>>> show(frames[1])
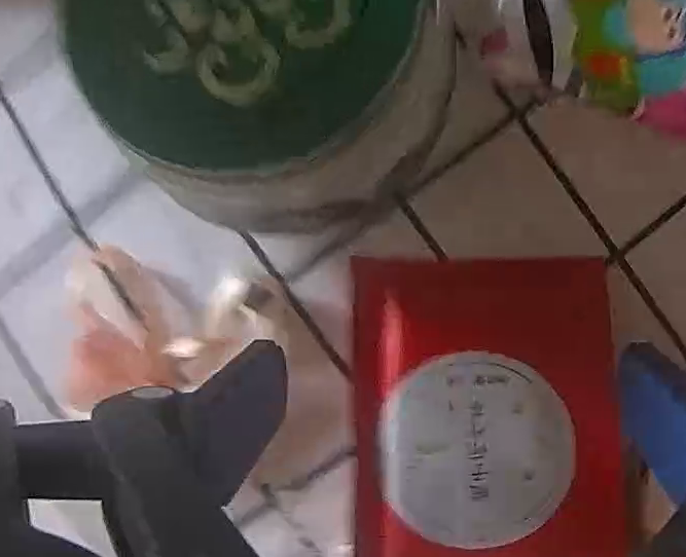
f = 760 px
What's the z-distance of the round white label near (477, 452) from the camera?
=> 182 millimeters
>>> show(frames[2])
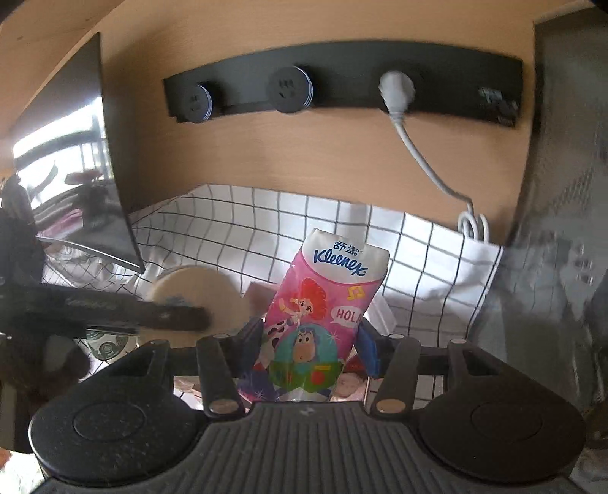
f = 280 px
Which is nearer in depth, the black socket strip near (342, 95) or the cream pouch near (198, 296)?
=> The cream pouch
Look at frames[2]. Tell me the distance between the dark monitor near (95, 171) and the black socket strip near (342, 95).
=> 391 millimeters
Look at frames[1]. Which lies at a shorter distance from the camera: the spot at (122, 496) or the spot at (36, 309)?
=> The spot at (122, 496)
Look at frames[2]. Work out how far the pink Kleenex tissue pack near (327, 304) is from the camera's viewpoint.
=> 119 millimeters
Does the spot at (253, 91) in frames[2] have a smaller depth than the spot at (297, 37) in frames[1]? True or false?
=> False
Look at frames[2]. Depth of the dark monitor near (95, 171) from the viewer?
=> 352 millimeters
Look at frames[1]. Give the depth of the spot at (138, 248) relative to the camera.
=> 205 millimeters
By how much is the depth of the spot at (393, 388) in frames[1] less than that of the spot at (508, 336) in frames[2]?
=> 34 millimeters
